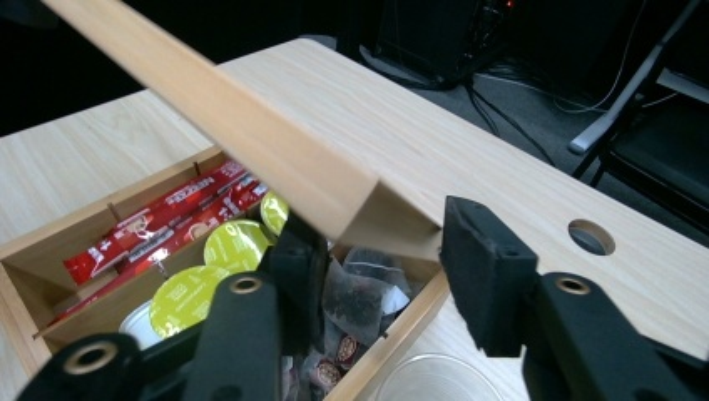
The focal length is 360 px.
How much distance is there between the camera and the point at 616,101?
5.590 feet

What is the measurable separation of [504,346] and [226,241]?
0.712 ft

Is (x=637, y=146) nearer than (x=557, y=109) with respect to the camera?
Yes

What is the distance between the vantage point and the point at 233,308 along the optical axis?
6.1 cm

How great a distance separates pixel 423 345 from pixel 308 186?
0.26 m

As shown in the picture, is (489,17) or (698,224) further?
(489,17)

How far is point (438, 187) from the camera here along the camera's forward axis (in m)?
0.42

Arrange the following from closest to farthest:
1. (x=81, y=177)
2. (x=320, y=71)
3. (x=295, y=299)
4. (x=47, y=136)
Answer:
(x=295, y=299), (x=81, y=177), (x=47, y=136), (x=320, y=71)

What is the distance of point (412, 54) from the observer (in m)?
1.77

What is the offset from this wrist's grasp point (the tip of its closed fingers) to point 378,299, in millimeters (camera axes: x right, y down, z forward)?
(8, 61, 133)

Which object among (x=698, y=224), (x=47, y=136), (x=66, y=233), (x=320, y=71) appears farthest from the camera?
(x=698, y=224)

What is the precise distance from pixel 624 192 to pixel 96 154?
65.04 inches

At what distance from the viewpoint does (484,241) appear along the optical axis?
7.4cm

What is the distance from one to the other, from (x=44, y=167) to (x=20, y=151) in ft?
0.14

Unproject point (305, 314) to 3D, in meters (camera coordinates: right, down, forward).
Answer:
(-0.010, 0.023, 0.073)

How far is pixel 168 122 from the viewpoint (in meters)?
0.45

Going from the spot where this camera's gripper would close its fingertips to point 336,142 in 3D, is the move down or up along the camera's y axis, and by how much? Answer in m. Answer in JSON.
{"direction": "up", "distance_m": 0.079}

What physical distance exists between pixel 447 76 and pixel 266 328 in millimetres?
1853

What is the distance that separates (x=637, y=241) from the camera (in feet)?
1.31

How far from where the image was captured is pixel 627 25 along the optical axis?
5.252ft

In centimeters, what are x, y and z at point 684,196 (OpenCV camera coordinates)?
(75.4, -0.9, 82.3)

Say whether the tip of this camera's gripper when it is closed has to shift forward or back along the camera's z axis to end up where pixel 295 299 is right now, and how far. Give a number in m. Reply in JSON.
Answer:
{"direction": "back", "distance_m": 0.041}

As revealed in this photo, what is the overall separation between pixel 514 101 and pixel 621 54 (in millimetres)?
495

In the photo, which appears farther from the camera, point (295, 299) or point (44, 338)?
point (44, 338)

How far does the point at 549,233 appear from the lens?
394mm

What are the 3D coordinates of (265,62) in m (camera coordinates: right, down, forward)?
(-0.141, -0.219, 0.576)

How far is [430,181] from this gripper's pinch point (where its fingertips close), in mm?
328
